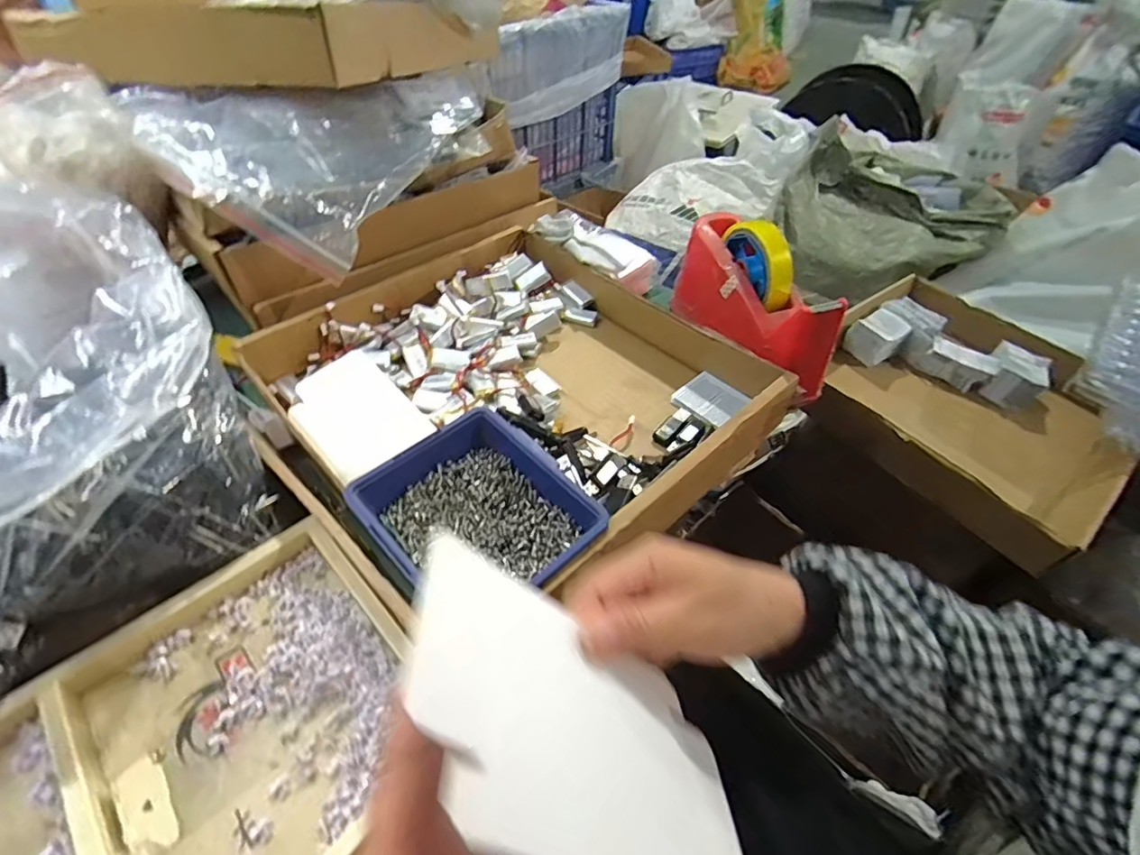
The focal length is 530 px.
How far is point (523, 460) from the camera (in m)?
0.341
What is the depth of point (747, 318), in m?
0.475
